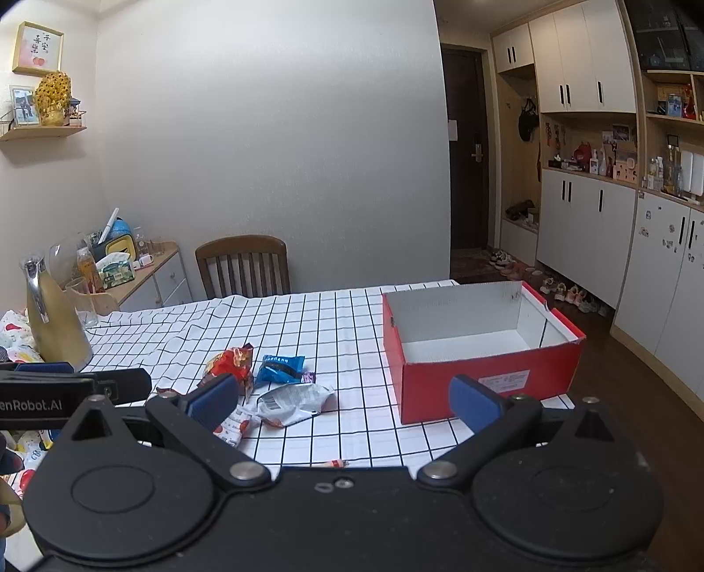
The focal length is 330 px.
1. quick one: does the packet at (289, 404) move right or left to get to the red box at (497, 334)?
Right
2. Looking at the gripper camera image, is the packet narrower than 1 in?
No
